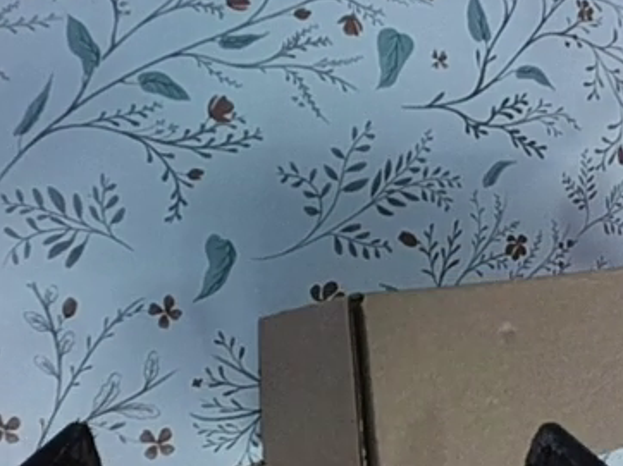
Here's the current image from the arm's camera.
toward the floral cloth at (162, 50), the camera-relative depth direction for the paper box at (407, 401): farther
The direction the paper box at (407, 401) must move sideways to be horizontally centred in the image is left.
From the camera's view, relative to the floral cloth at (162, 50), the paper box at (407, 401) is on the right.
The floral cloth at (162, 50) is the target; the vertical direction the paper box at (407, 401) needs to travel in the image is up.
